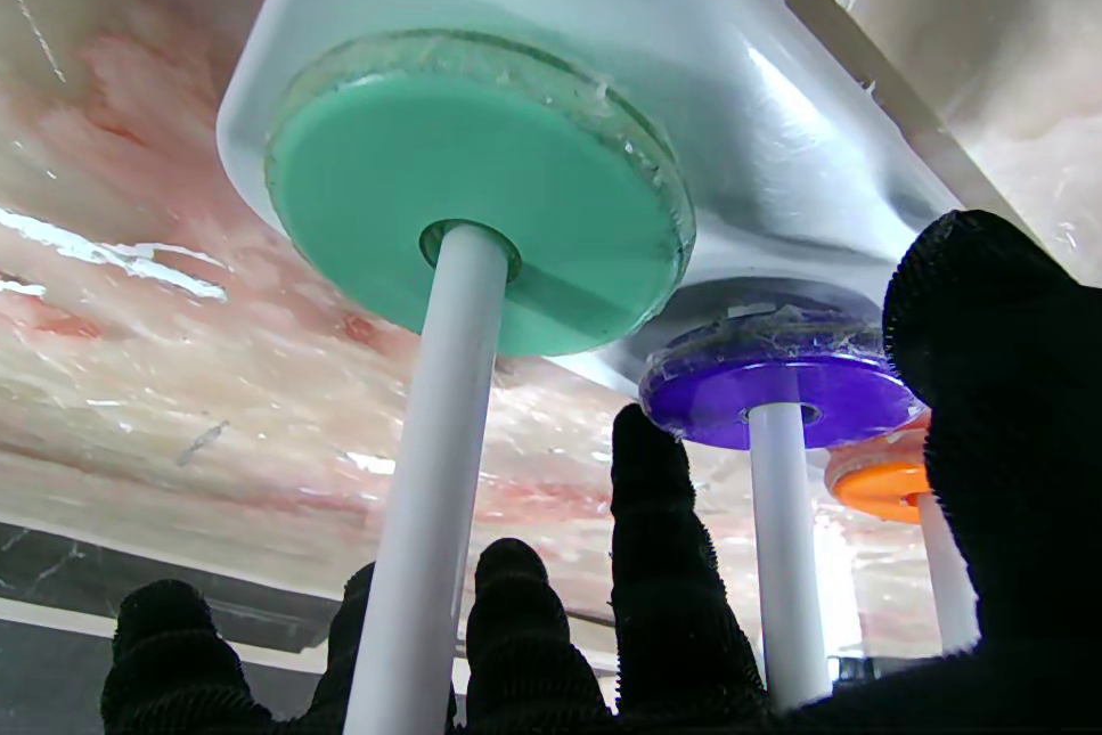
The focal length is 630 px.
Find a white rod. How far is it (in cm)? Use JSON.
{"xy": [411, 617], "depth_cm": 7.8}
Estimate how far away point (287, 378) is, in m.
0.206
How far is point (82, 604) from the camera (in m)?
0.439
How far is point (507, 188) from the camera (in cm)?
8.9
